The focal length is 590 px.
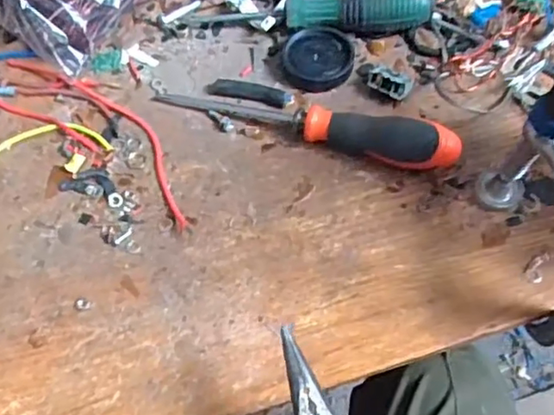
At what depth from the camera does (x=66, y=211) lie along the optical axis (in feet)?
1.316

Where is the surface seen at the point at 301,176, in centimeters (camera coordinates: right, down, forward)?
(1.6, -2.1, 40.3)

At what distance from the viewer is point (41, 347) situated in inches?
14.11

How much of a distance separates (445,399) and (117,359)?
282mm

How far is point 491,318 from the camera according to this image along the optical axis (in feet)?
1.146

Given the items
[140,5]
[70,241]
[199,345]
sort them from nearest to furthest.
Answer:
[199,345], [70,241], [140,5]

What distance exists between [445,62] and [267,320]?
0.761 feet

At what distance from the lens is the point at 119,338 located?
0.358 m

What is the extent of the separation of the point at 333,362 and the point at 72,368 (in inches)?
6.07

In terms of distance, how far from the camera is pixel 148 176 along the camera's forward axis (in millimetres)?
410

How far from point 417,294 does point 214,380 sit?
131 mm

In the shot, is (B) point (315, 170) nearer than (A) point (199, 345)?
No

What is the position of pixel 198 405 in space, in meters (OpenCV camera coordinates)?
(-0.045, 0.113, 0.336)

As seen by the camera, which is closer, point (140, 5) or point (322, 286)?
point (322, 286)

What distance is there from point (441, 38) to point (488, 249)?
171 mm

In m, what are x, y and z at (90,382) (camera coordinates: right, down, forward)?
(-0.110, 0.103, 0.346)

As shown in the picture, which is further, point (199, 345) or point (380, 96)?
point (380, 96)

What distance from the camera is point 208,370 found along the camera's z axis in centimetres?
34.6

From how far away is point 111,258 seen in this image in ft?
1.256

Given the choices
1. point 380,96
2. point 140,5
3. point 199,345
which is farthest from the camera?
point 140,5

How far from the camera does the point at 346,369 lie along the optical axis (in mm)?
341

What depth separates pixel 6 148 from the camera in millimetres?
430

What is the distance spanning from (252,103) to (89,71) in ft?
0.426
